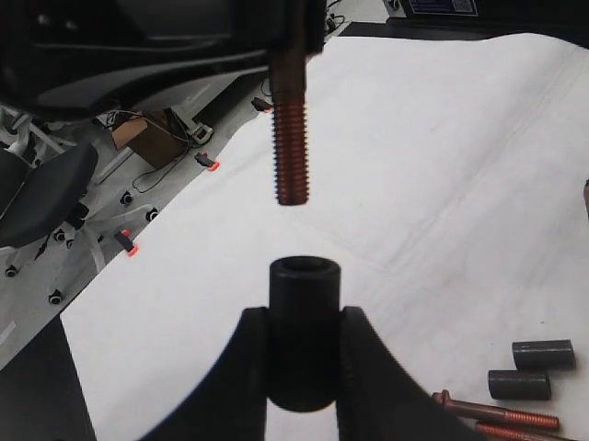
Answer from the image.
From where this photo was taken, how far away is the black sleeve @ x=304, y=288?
4.1 in.
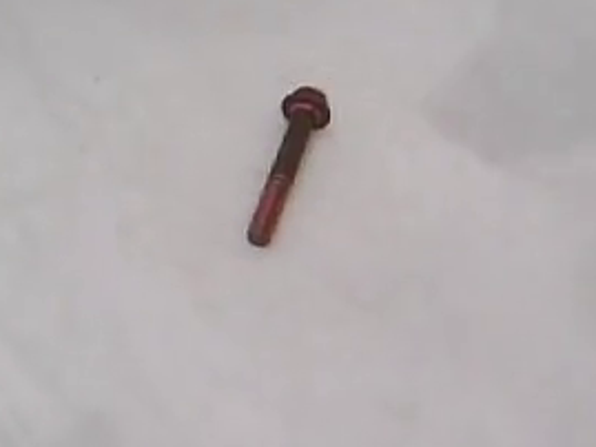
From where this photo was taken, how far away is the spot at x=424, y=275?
16.5 in.
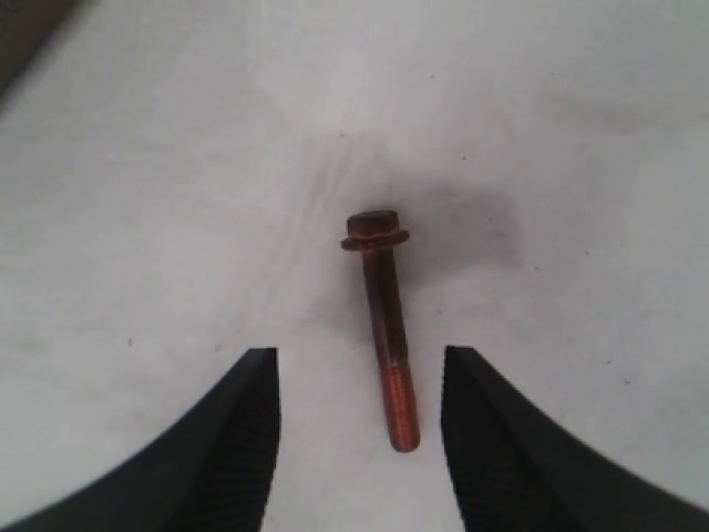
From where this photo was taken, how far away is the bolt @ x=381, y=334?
6.3 in.
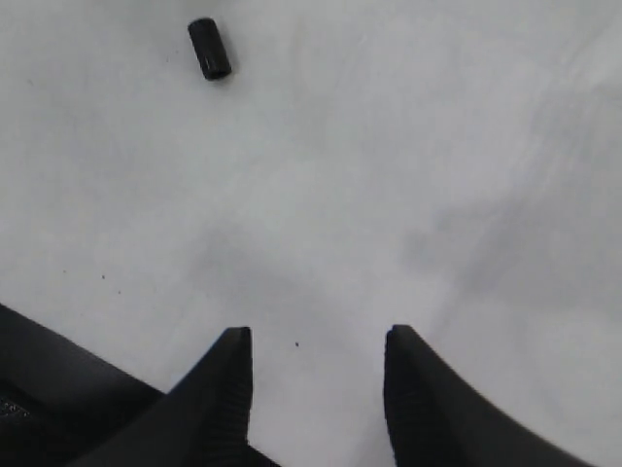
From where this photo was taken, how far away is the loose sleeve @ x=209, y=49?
11.4 in.
